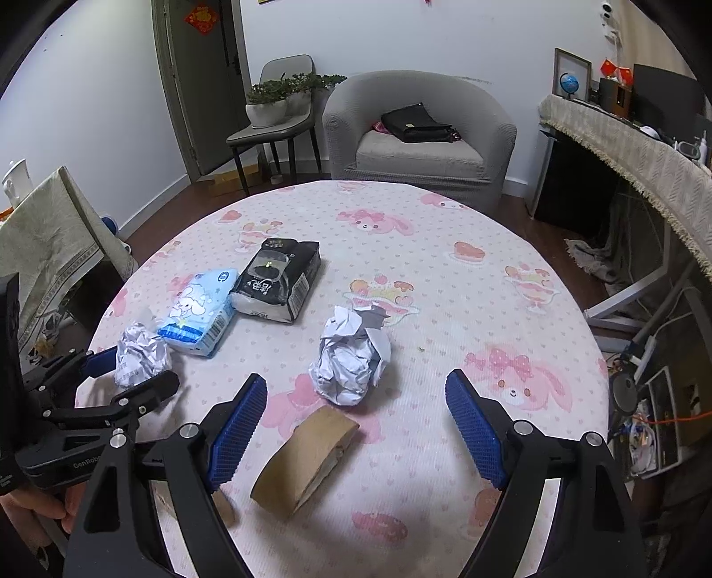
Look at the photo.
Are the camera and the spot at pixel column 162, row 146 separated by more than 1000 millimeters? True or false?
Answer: True.
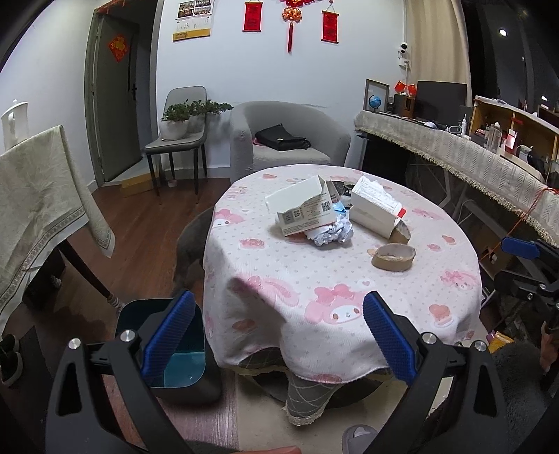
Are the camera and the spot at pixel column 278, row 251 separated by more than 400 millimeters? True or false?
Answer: False.
